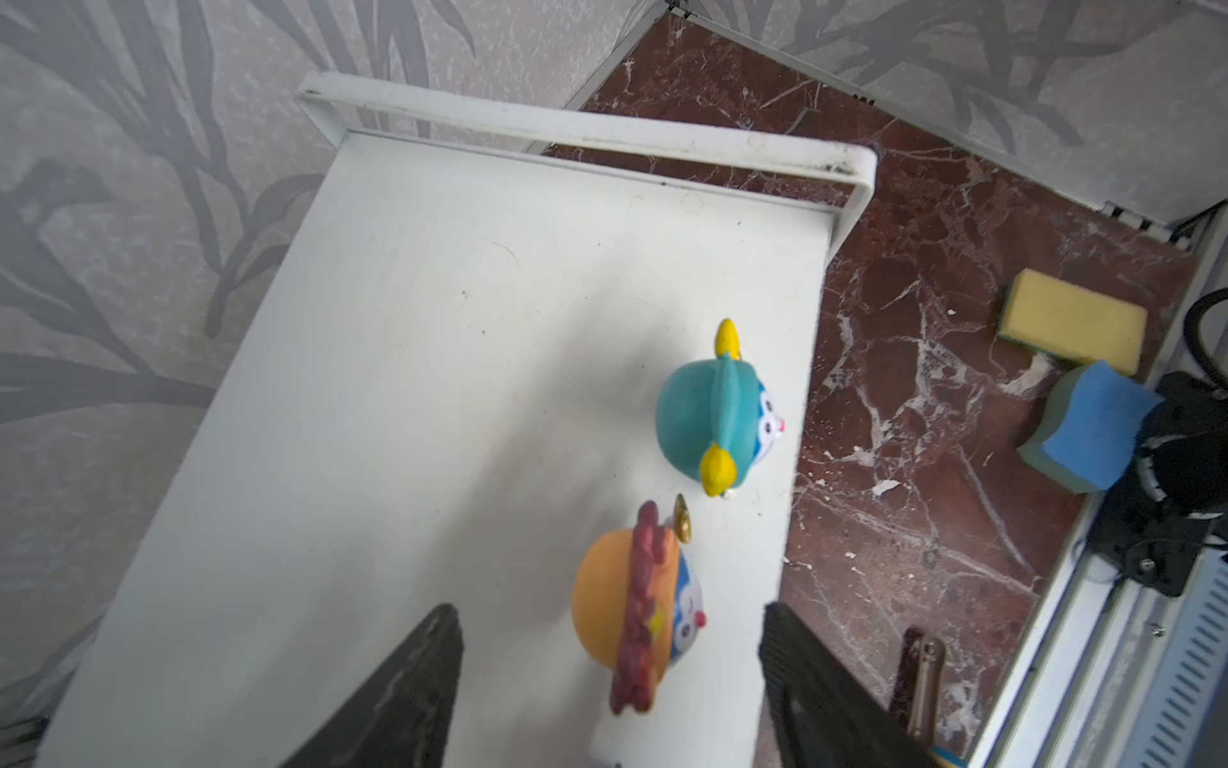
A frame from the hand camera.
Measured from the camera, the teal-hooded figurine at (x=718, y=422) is 8.7 cm away.
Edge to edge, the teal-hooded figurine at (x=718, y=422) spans 2.6 cm.
